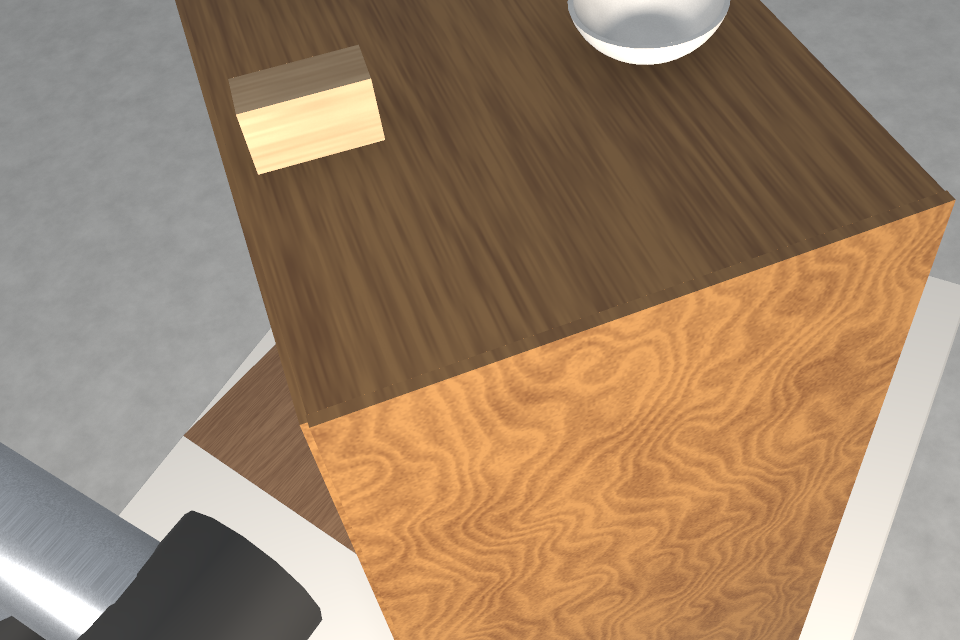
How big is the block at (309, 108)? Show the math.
Actual size ~ 6.8 cm
Edge pixels: (241, 127), (373, 92)
Size in the image = sqrt((373 - 241)**2 + (127 - 92)**2) = 137 px
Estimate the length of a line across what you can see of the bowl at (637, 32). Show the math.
Actual size ~ 6.8 cm
Edge pixels: (580, 32), (713, 32)
Size in the image = 713 - 580 = 133 px
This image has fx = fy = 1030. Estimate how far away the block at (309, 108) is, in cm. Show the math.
Distance = focal length * actual size / size in the image = 1030 * 6.8 / 137 = 51.1 cm
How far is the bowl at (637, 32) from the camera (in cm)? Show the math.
Distance = focal length * actual size / size in the image = 1030 * 6.8 / 133 = 52.7 cm
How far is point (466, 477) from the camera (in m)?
0.499
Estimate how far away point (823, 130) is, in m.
0.508
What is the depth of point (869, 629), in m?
1.633
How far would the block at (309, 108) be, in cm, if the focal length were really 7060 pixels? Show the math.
Distance = focal length * actual size / size in the image = 7060 * 6.8 / 137 = 350.4 cm
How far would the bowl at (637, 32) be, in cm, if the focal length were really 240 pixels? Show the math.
Distance = focal length * actual size / size in the image = 240 * 6.8 / 133 = 12.3 cm
